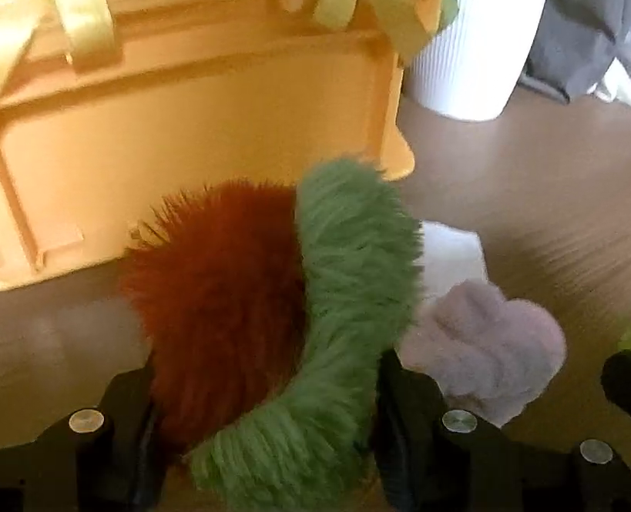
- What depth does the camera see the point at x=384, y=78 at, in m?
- 0.256 m
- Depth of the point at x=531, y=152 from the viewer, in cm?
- 37.2 cm
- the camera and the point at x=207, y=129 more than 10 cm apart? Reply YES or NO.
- YES
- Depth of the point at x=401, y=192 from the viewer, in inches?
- 12.4 in
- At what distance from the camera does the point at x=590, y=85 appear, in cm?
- 45.7 cm
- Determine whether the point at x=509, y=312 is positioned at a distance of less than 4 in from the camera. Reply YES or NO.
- NO
